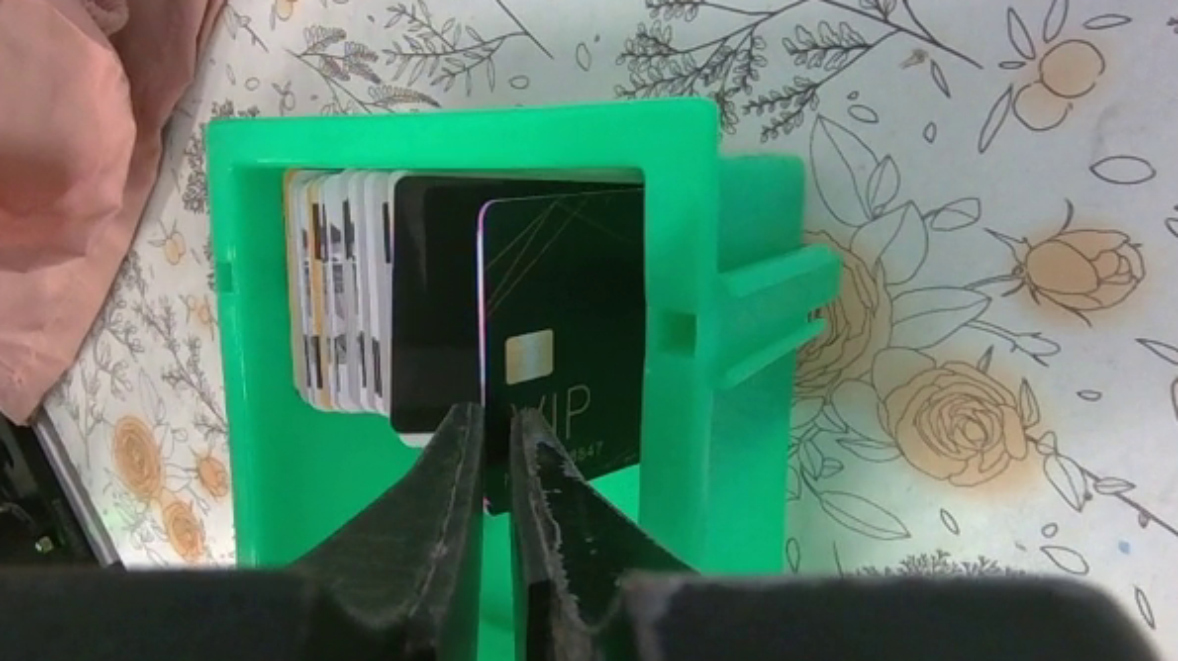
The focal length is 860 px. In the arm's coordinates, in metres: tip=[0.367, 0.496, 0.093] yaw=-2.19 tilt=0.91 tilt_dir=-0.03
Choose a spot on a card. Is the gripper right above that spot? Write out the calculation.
Card: pixel (561, 258)
Going straight down, the gripper lands at: (692, 345)
Error right in the image: about 0.007 m, after correcting for the viewing angle (in raw pixels, the point is left of the landing spot)
Error up in the image: about 0.027 m
Image right, in the arm's axes = (cos(yaw), sin(yaw)) = (cos(-2.19), sin(-2.19)) = (-0.580, -0.814)
Image up, in the arm's axes = (-sin(yaw), cos(yaw)) = (0.814, -0.580)
Move = error right * image right + error up * image up = 0.007 * (-0.580, -0.814) + 0.027 * (0.814, -0.580) = (0.018, -0.021) m
Goal = tip + move = (0.367, 0.496) + (0.018, -0.021) = (0.385, 0.475) m
Length of the move = sqrt(0.018^2 + (-0.021)^2) = 0.028 m
Lined up (within 0.02 m)? 0.028 >= 0.02, so no
